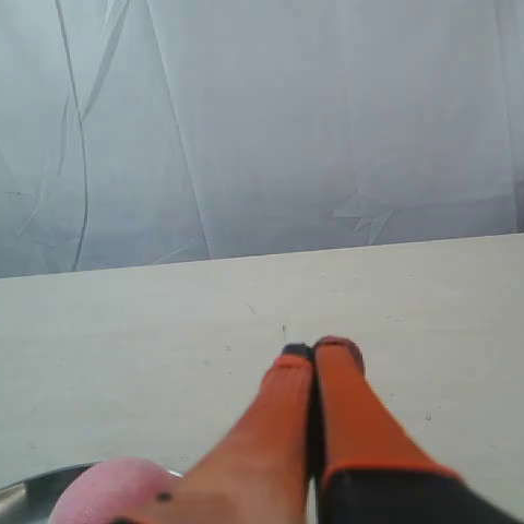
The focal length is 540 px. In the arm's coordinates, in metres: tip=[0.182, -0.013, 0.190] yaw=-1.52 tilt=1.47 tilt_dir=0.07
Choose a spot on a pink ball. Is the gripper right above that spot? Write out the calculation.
Pink ball: at (118, 492)
Where the gripper would land: below the image
Error right in the image ≈ -0.128 m
Error up in the image ≈ 0.116 m
Image right, in the arm's axes = (cos(yaw), sin(yaw)) = (cos(-1.52), sin(-1.52)) = (0.051, -0.999)
Image up, in the arm's axes = (-sin(yaw), cos(yaw)) = (0.999, 0.051)
Move = error right * image right + error up * image up = -0.128 * (0.051, -0.999) + 0.116 * (0.999, 0.051) = (0.109, 0.134) m
Goal = tip + move = (0.182, -0.013) + (0.109, 0.134) = (0.291, 0.121) m
Length of the move = sqrt(0.109^2 + 0.134^2) = 0.173 m
Lined up (within 0.02 m)? 0.173 >= 0.02, so no
